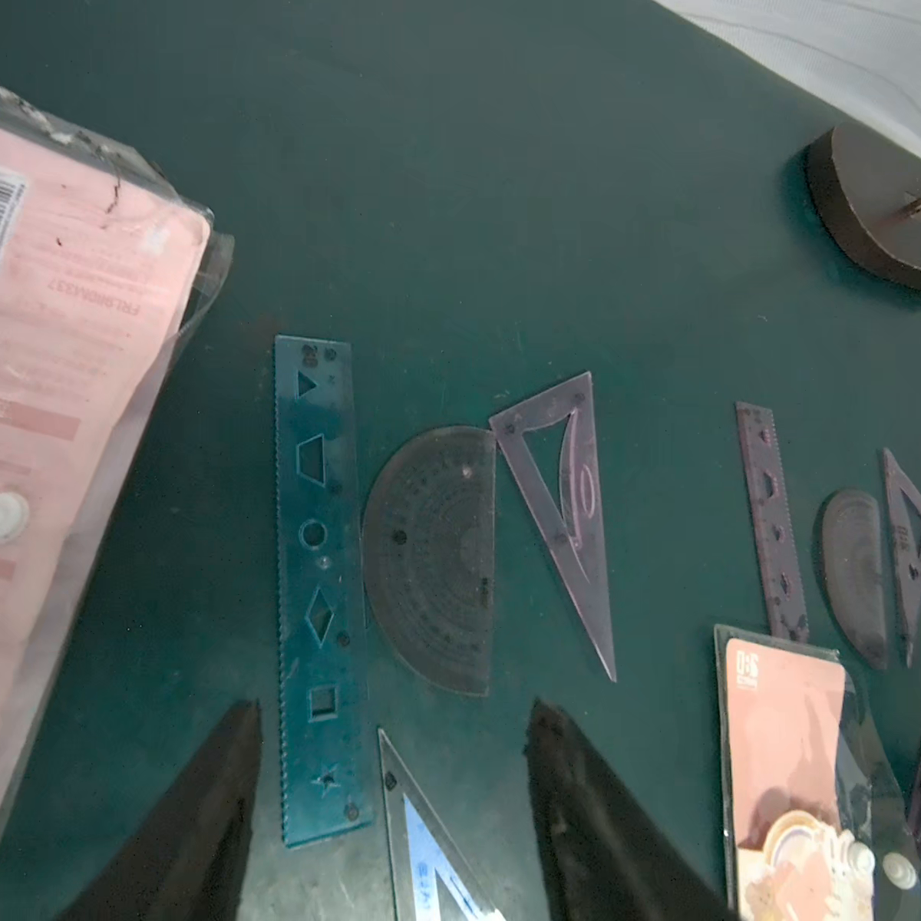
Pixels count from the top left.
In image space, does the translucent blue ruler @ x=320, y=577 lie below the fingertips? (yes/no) no
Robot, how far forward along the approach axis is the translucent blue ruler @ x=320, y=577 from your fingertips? 0.078 m
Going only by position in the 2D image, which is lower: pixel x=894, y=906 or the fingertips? pixel x=894, y=906
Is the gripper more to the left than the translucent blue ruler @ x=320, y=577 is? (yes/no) no
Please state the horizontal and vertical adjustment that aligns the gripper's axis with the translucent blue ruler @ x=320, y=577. left: 0.027 m / down: 0.030 m
